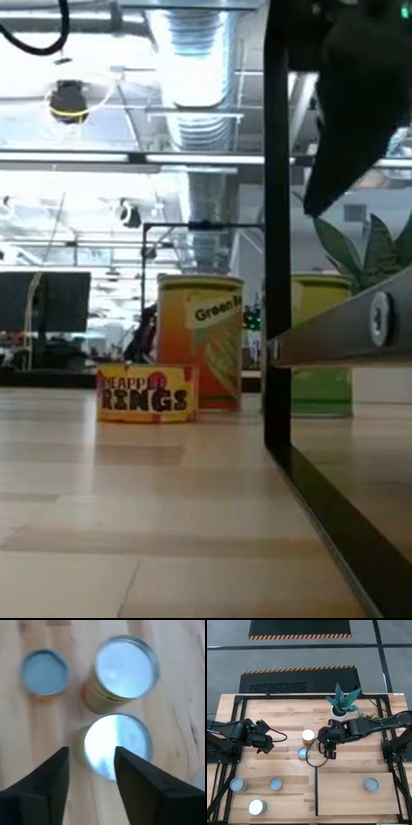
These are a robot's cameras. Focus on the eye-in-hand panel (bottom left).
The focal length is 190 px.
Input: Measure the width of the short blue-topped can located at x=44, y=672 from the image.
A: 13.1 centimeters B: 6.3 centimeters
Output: B
